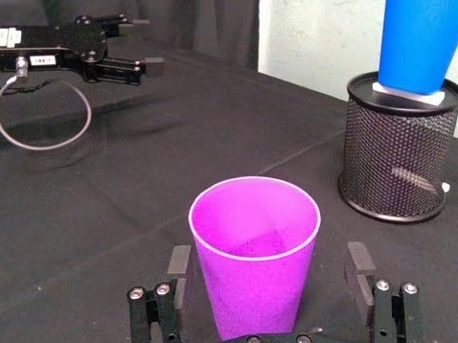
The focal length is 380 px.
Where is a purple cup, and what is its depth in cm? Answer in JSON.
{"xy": [255, 224], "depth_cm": 22.2}
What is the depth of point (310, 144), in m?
0.422
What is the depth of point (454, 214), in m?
0.308
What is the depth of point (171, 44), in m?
0.852
